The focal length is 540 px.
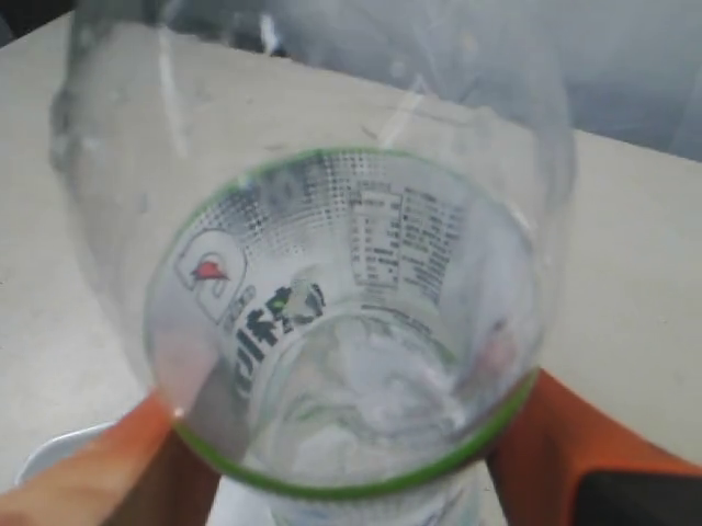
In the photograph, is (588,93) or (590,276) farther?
(588,93)

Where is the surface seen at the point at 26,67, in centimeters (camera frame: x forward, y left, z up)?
(66.3, 39.2, 21.1)

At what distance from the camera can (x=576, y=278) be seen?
1.332ft

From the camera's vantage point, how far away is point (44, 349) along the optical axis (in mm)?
395

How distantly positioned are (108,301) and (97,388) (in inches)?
2.74

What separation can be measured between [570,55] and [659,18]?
0.086 metres

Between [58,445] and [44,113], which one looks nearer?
[58,445]

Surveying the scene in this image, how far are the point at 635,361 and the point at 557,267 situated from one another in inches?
3.34

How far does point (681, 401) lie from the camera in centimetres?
33.7

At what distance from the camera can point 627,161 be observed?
1.652 ft

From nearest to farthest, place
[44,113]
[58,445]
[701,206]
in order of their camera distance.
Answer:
1. [58,445]
2. [701,206]
3. [44,113]

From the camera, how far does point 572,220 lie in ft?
1.466

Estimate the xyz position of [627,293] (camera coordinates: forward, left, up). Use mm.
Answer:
(396, -202, -38)

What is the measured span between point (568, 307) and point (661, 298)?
6.8cm

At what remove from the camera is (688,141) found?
54.9 centimetres

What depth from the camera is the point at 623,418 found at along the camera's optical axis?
1.090ft

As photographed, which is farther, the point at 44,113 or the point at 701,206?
the point at 44,113

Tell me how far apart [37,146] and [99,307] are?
24.1 cm

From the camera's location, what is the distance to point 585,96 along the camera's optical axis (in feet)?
1.871

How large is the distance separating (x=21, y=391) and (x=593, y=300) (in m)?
0.405

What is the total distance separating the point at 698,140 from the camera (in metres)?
0.543

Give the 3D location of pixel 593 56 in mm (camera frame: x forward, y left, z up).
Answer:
(532, -238, 180)

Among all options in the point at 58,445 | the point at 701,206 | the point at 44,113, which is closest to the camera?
the point at 58,445
